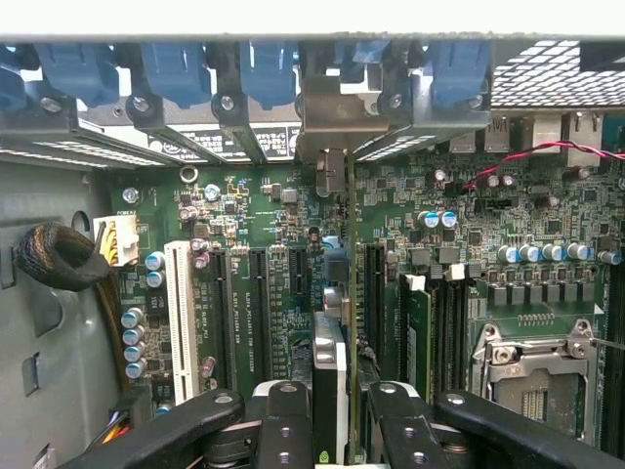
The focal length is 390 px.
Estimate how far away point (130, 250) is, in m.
0.196
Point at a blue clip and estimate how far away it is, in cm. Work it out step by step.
Position in the image: (263, 74)
Edges: (241, 74), (295, 74)
Size in the image = 295 − 241 = 54 px
Actual size ≈ 1.2 cm
Distance = focal length × actual size / size in the image = 390 × 1.2 / 54 = 8.7 cm
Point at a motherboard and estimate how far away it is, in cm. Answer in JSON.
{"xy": [263, 209], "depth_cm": 20.9}
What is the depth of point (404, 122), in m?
0.100
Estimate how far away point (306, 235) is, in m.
0.211
